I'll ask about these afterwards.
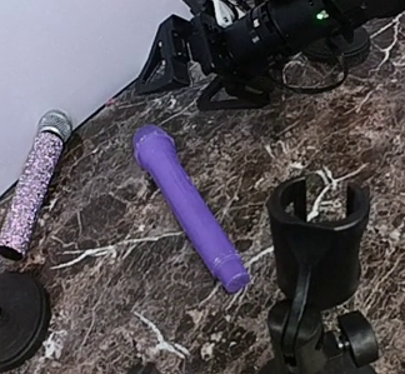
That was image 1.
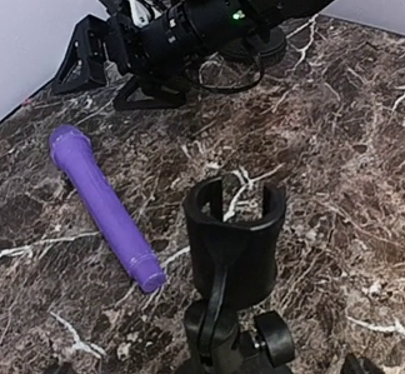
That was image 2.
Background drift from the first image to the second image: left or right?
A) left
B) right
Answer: A
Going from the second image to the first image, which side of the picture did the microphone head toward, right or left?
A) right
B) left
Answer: A
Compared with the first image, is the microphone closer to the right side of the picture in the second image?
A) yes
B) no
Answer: B
